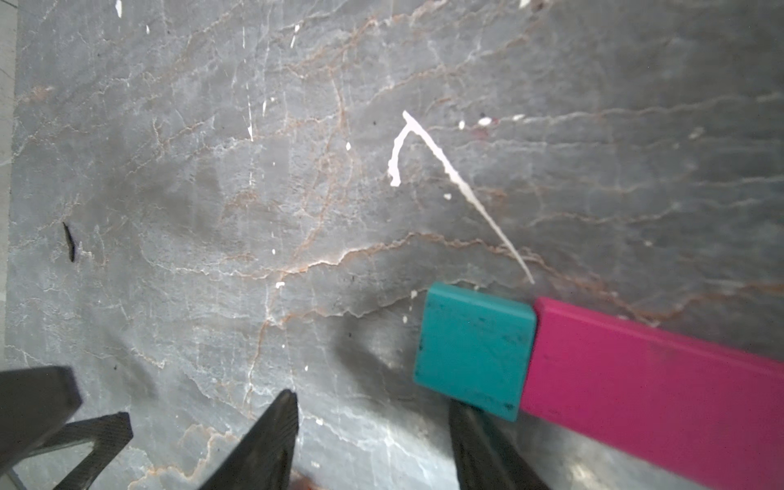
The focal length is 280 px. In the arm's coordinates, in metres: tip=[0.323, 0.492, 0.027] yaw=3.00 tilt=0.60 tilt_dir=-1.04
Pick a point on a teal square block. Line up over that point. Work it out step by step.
Teal square block: pixel (475, 350)
Where the gripper would land: (394, 385)
Gap right in the image: about 0.031 m
Gap up in the image: about 0.022 m
Image right, in the arm's axes = (cos(yaw), sin(yaw)) = (cos(3.00), sin(3.00)) = (-0.990, 0.141)
Image up, in the arm's axes = (-sin(yaw), cos(yaw)) = (-0.141, -0.990)
Move = gap right * image right + gap up * image up = 0.031 * (-0.990, 0.141) + 0.022 * (-0.141, -0.990) = (-0.034, -0.017) m
Target = tip + move = (0.323, 0.492) + (-0.034, -0.017) = (0.289, 0.475) m
Distance to move = sqrt((-0.034)^2 + (-0.017)^2) = 0.038 m
Lined up to begin with (within 0.02 m)? 0.038 >= 0.02, so no
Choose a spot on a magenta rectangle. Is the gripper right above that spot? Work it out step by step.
Magenta rectangle: pixel (653, 390)
Where the gripper would land: (394, 385)
Gap right in the image: about 0.072 m
Gap up in the image: about 0.018 m
Image right, in the arm's axes = (cos(yaw), sin(yaw)) = (cos(3.00), sin(3.00)) = (-0.990, 0.141)
Image up, in the arm's axes = (-sin(yaw), cos(yaw)) = (-0.141, -0.990)
Move = gap right * image right + gap up * image up = 0.072 * (-0.990, 0.141) + 0.018 * (-0.141, -0.990) = (-0.074, -0.008) m
Target = tip + move = (0.323, 0.492) + (-0.074, -0.008) = (0.249, 0.484) m
Distance to move = sqrt((-0.074)^2 + (-0.008)^2) = 0.074 m
Lined up (within 0.02 m)? 0.074 >= 0.02, so no
